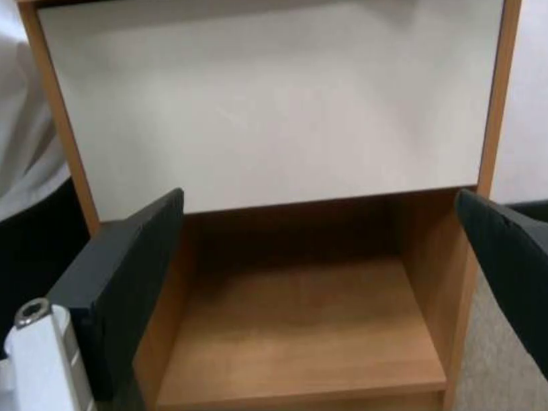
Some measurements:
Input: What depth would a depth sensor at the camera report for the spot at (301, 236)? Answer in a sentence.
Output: It's roughly 63.8 cm from the lens.
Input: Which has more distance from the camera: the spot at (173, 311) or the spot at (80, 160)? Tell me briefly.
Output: the spot at (173, 311)
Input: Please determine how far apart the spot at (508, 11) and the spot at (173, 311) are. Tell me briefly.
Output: Roughly 48.0 cm in a straight line.
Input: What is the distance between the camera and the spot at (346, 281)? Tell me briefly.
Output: 54.2 cm, roughly.
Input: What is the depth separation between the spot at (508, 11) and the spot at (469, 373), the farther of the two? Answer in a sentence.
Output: The spot at (469, 373) sits 26.7 cm further back.
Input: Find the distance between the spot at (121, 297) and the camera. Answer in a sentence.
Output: The spot at (121, 297) sits about 8.7 cm away.
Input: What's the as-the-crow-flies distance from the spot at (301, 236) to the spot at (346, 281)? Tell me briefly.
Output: Estimated: 12.7 cm.
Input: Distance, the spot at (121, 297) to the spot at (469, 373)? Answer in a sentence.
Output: My estimate is 57.1 cm.
